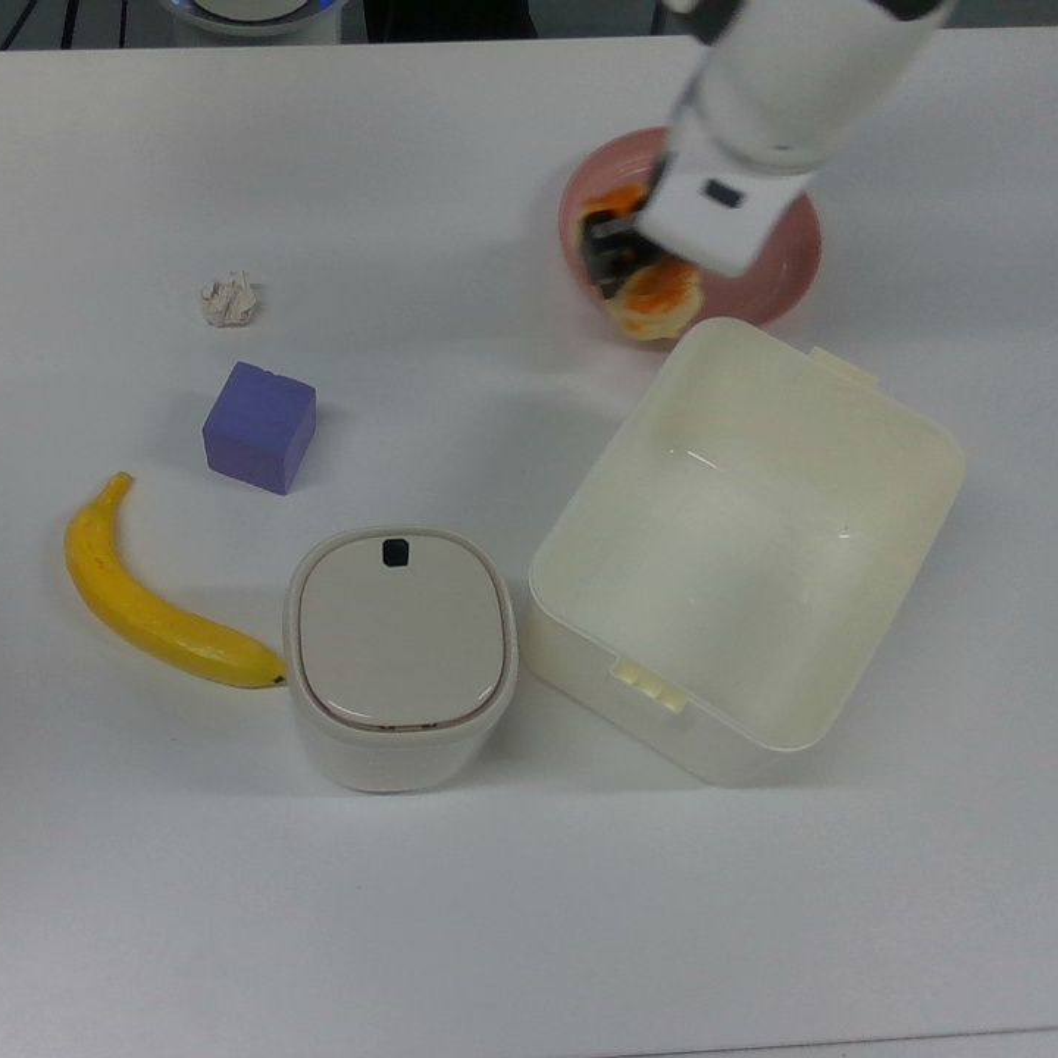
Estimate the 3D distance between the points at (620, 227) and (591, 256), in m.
0.03
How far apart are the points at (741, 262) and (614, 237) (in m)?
0.13
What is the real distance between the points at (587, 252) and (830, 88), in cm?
22.9
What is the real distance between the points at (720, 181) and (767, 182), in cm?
2.7
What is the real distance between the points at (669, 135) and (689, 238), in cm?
6.4
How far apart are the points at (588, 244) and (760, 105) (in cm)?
19.2
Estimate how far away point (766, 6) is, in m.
0.61
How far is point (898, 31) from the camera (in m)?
0.58
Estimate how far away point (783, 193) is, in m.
0.69
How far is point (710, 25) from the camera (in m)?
0.65
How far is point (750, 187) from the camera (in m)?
0.69
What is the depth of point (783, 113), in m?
0.64
